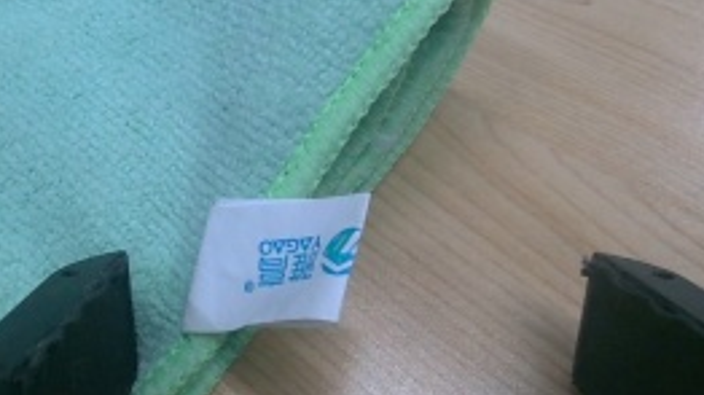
(1) How much jaw opening does the white tag seen at <280, 243> require (metres)? Round it.
Solution: 0.02 m
(2) Give the depth of the white tag seen at <280, 243> relative to the camera. Measure in metres. Round it.
Solution: 0.08 m
(3) From the camera, how far is the towel seen at <127, 73> (metres)? Round it.
Solution: 0.10 m
